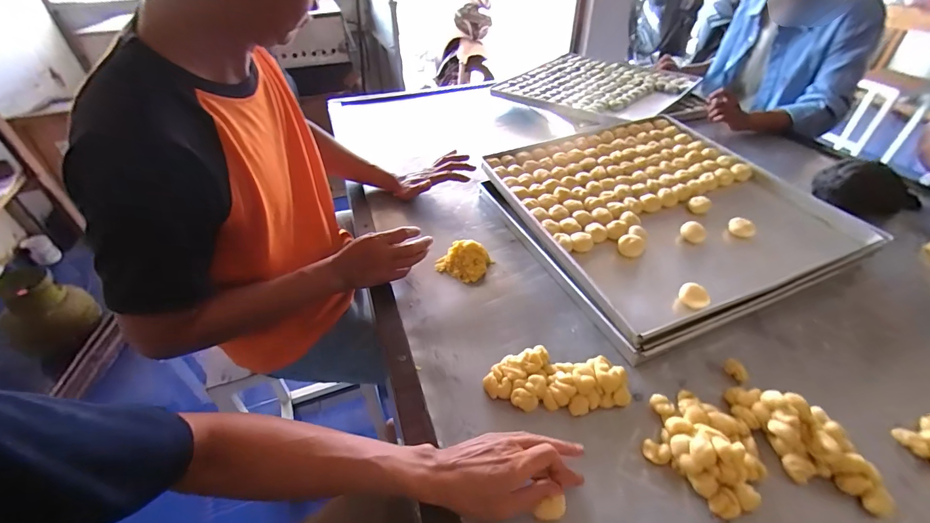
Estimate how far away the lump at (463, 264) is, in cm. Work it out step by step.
Edges: (441, 257), (485, 276)
True size ≈ 8.4 cm
Apparent size = √((485 − 441)² + (276 − 257)²) = 48 px
Focal length ≈ 390 px
Distance = focal length × true size / apparent size = 390 × 8.4 / 48 = 68.2 cm
